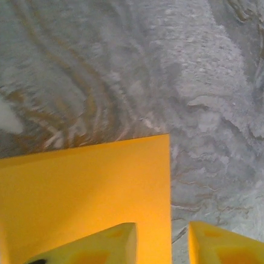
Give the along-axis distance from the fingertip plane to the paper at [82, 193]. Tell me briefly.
Still 1.1 in.
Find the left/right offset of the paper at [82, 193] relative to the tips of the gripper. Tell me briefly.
Approximately 1.6 in left.
